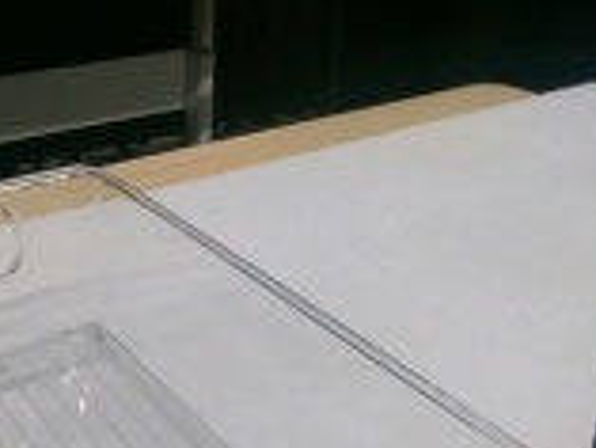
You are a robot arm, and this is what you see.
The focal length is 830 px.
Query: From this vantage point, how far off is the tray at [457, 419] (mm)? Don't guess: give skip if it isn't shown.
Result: 211
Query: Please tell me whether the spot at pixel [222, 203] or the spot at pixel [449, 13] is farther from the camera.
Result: spot at pixel [449, 13]
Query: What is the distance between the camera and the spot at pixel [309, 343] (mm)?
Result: 246
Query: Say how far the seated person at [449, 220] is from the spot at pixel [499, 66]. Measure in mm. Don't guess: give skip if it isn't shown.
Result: skip
